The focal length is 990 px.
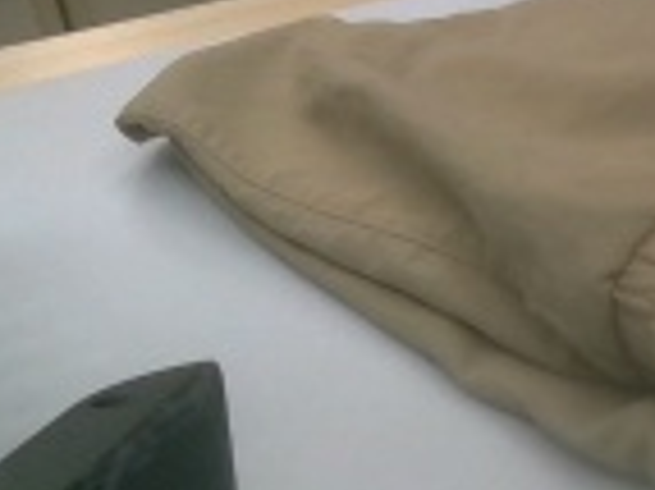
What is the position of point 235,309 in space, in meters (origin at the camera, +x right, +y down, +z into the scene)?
(-0.023, 0.017, 0.275)

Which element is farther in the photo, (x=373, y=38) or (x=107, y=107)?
(x=107, y=107)

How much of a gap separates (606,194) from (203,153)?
0.13 m

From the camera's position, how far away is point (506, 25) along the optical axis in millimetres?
374

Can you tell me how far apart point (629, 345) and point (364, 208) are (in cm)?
10.0

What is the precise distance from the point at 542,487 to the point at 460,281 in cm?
5.8

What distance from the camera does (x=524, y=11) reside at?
387 millimetres

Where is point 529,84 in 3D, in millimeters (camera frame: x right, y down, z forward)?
(65, -52, 319)

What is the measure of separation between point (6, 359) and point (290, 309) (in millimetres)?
69

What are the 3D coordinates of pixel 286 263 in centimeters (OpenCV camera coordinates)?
(-1.0, 0.5, 28.9)

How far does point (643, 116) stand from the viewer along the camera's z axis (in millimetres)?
302

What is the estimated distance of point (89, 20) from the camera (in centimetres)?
152.9

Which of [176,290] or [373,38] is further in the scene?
[373,38]

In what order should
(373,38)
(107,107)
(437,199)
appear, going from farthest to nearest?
1. (107,107)
2. (373,38)
3. (437,199)

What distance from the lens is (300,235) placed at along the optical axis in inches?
11.02

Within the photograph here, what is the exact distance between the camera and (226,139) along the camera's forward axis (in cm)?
31.2

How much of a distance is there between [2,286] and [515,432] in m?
0.15

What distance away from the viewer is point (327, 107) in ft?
1.03

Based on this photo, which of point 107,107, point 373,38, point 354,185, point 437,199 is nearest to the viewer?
point 437,199

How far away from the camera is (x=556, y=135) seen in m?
0.30

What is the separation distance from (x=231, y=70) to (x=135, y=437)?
26.0cm

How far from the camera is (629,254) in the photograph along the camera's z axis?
201 mm
